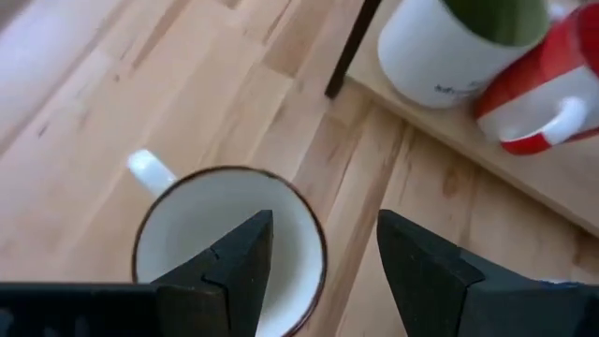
Prompt: To bring the lettered mug at (x=452, y=41) over to the red mug at (x=537, y=104), does the robot need to move it down or up in the image?
Response: Down

Prompt: Which way do we move the handle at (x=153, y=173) to line it up with the gripper, right or left in the photo?
Response: Right

Prompt: For moving the handle to the lettered mug at (x=452, y=41), state the direction in the image: up or down.
Response: Up

Prompt: In the frame, is the lettered mug at (x=452, y=41) to the right or to the left of the handle?
Response: Right

